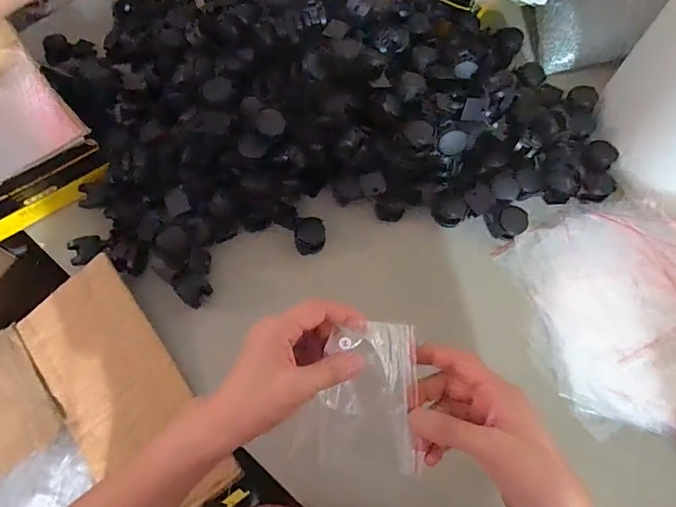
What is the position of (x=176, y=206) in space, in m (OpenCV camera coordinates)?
(-0.230, -0.066, 0.618)

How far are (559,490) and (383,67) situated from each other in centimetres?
52.2

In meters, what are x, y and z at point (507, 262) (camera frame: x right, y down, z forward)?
(0.228, 0.009, 0.654)

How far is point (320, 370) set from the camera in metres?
0.364

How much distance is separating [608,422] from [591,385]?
0.040 m

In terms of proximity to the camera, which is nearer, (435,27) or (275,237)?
(275,237)

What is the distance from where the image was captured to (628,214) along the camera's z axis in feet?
2.270

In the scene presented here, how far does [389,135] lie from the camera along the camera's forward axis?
24.68 inches

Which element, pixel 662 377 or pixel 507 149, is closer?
pixel 662 377

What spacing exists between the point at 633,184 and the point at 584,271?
0.542ft

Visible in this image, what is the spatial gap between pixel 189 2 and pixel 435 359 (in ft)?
2.374

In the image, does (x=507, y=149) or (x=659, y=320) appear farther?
(x=507, y=149)

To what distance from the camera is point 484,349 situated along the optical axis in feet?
1.998

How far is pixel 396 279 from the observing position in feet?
2.121

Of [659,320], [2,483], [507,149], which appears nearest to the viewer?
[2,483]

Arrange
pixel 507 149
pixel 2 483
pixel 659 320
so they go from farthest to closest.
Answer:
pixel 507 149 → pixel 659 320 → pixel 2 483

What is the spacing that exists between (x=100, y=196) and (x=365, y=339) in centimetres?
45.3

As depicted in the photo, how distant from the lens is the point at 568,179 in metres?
0.666

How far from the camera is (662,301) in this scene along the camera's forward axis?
622 mm

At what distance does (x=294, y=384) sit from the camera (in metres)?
0.355

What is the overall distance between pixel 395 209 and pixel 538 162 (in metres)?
0.223

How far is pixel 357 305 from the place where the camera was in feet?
2.093

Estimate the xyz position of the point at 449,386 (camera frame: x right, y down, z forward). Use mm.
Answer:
(93, 113, 416)
